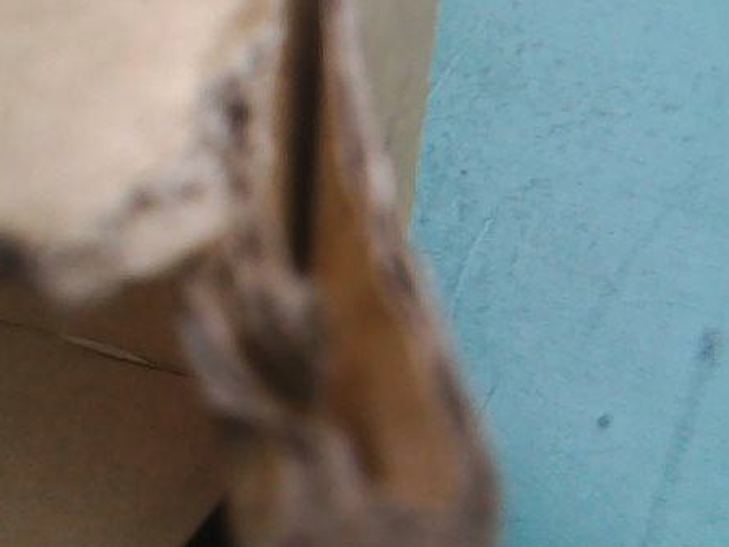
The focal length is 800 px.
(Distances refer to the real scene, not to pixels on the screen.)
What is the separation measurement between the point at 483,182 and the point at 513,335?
50mm

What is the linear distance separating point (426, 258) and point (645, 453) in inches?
3.31

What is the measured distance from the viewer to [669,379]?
0.785 feet

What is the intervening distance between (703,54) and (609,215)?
62 millimetres

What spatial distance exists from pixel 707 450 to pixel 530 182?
0.305 ft

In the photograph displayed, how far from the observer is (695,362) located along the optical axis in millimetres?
240

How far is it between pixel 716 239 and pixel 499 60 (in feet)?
0.29

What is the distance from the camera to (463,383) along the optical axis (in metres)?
0.24

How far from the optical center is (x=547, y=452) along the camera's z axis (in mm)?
236

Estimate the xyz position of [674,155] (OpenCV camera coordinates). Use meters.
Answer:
(0.096, -0.037, 0.257)

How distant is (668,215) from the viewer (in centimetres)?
25.2

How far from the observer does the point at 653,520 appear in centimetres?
23.0

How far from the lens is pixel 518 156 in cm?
26.1

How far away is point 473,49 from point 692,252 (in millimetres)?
95

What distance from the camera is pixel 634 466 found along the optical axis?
0.767 ft

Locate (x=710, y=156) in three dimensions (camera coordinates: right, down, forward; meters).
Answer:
(0.106, -0.036, 0.255)

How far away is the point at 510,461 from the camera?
0.24 meters

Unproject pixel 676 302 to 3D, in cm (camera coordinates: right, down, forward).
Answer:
(9.2, 0.9, 24.5)
